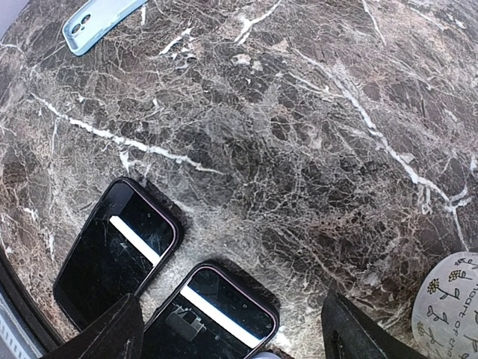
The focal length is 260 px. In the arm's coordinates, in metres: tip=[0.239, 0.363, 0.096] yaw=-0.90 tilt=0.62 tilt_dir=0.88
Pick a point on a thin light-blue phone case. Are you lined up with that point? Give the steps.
Thin light-blue phone case: pixel (98, 15)
Spot straight below the gripper: (250, 271)
Error right in the picture ≈ -0.174 m
Error up in the picture ≈ 0.271 m
Picture right, in the arm's axes = (cos(yaw), sin(yaw)) = (cos(-0.90), sin(-0.90)) = (0.622, -0.783)
Picture up, in the arm's axes = (-sin(yaw), cos(yaw)) = (0.783, 0.622)
Move = error right × picture right + error up × picture up = -0.174 × (0.622, -0.783) + 0.271 × (0.783, 0.622) = (0.104, 0.305) m
New position = tip + move = (0.239, 0.363) + (0.104, 0.305) = (0.343, 0.668) m
Length of the move = √(0.104² + 0.305²) = 0.322 m
Lined up (within 0.02 m)? 0.322 ≥ 0.02, so no
